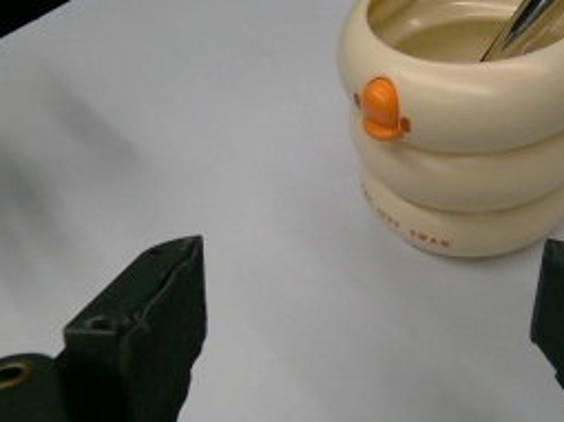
Work out how far the spot at pixel x=166, y=115 is from the camera's viewpoint.
[a] 35.0 cm
[b] 74.6 cm
Answer:
a
I'd like the distance from the camera to the spot at pixel x=427, y=290.
[a] 20.9 cm
[b] 13.7 cm
[c] 32.1 cm
Answer:
a
Would you say the spot at pixel x=32, y=339 or the spot at pixel x=472, y=171 is farther from the camera?
[a] the spot at pixel x=32, y=339
[b] the spot at pixel x=472, y=171
Answer:
a
